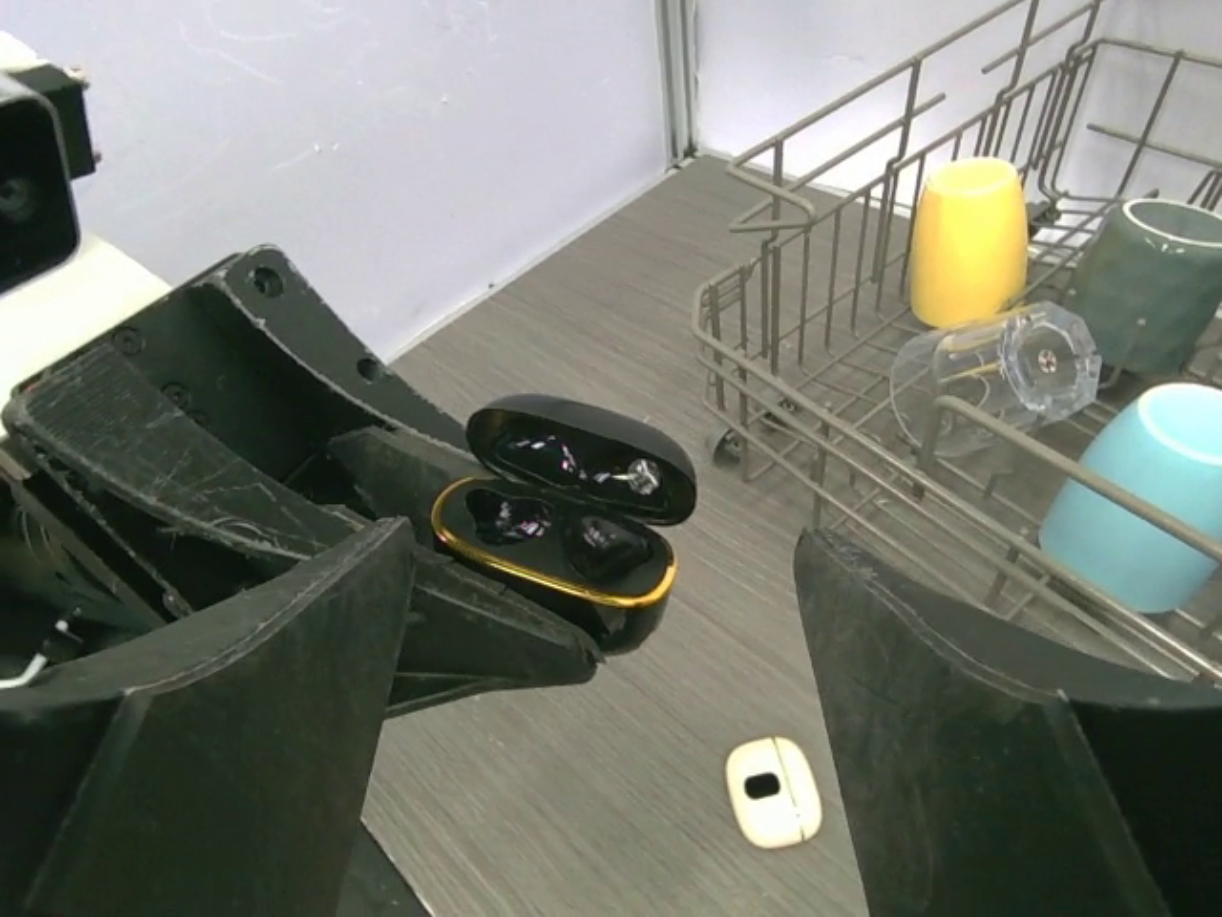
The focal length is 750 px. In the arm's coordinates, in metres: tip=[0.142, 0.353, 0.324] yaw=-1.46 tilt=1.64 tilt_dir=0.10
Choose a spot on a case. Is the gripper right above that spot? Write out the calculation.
Case: at (554, 528)
Spot straight below the gripper: (606, 570)
Gap right in the image ~ -0.011 m
Gap up in the image ~ 0.012 m
Image right, in the arm's axes = (cos(yaw), sin(yaw)) = (cos(-1.46), sin(-1.46)) = (0.111, -0.994)
Image up, in the arm's axes = (-sin(yaw), cos(yaw)) = (0.994, 0.111)
Move = gap right * image right + gap up * image up = -0.011 * (0.111, -0.994) + 0.012 * (0.994, 0.111) = (0.011, 0.012) m
Target = tip + move = (0.142, 0.353) + (0.011, 0.012) = (0.153, 0.365) m
Distance to move = sqrt(0.011**2 + 0.012**2) = 0.016 m
Lined up (within 0.02 m)? 0.016 < 0.02, so yes
